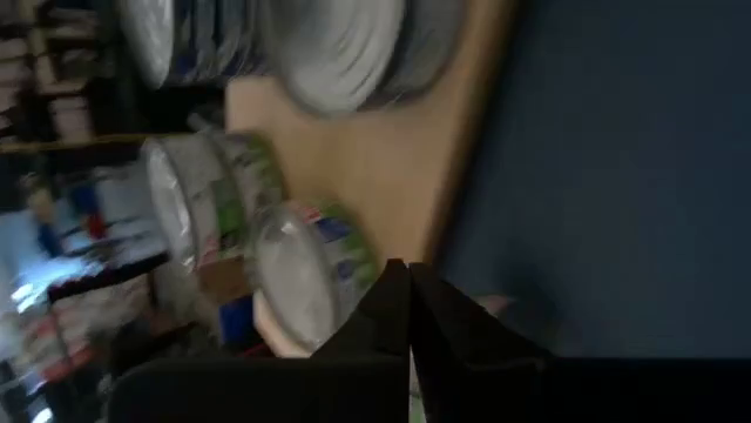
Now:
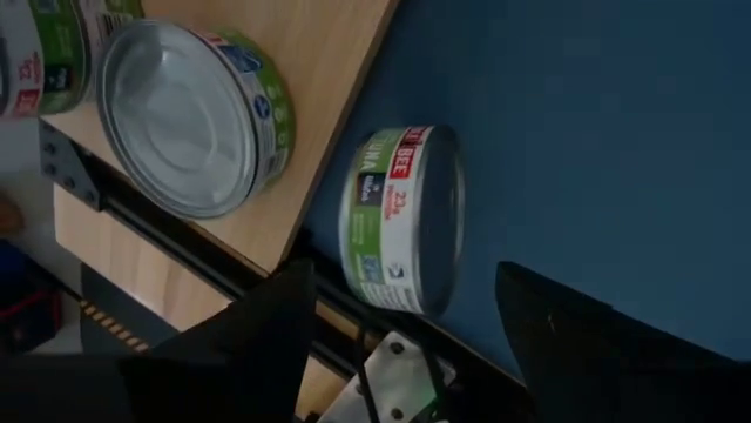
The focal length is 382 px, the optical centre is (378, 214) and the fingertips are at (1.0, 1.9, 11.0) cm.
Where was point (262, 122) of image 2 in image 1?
[342, 284]
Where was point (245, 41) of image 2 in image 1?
[337, 210]
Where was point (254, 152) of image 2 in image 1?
[333, 310]
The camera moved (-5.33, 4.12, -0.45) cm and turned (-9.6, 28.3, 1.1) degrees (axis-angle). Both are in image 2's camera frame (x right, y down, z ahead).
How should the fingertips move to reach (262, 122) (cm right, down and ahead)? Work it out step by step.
Same point in image 1: (342, 284)
Lens distortion: small
Corrected for the turn = (342, 284) rotated by (9.6, -28.3, -1.1) degrees = (127, 228)
Parallax in x = 127 - 262 = -135 px
Pixels from centre = 127 - 378 = -251 px
Depth = (focal length * move right - pixels from centre * move ahead) / parallax = (382 * (-5.33) - (-251) * (-0.45)) / (-135) = (-2036.06 - 112.95) / (-135) = -2149.01 / (-135) = 15.9 cm
Right of the camera = (x - centre x) * depth / focal length = (262 - 378) * 15.9 / 382 = -4.8 cm
Down from the camera = (y - centre y) * depth / focal length = (122 - 214) * 15.9 / 382 = -3.8 cm
From the fingertips = (right, down, depth) - fingertips = (-4.8, -3.8, 15.9) - (1.0, 1.9, 11.0) = (-5.8, -5.7, 4.9) cm
Would closing now pinch that exact spot? no
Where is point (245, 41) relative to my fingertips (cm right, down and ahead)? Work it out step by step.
Same point in image 1: (337, 210)
Lens distortion: small
Corrected for the turn = (337, 210) rotated by (9.6, -28.3, -1.1) degrees = (112, 139)
Parallax in x = 112 - 245 = -133 px
Pixels from centre = 112 - 378 = -266 px
Depth = (focal length * move right - pixels from centre * move ahead) / parallax = (382 * (-5.33) - (-266) * (-0.45)) / (-133) = (-2036.06 - 119.7) / (-133) = -2155.76 / (-133) = 16.2 cm
Right of the camera = (x - centre x) * depth / focal length = (245 - 378) * 16.2 / 382 = -5.6 cm
Down from the camera = (y - centre y) * depth / focal length = (41 - 214) * 16.2 / 382 = -7.3 cm
From the fingertips = (right, down, depth) - fingertips = (-5.6, -7.3, 16.2) - (1.0, 1.9, 11.0) = (-6.6, -9.2, 5.2) cm
Would closing now pinch that exact spot? no
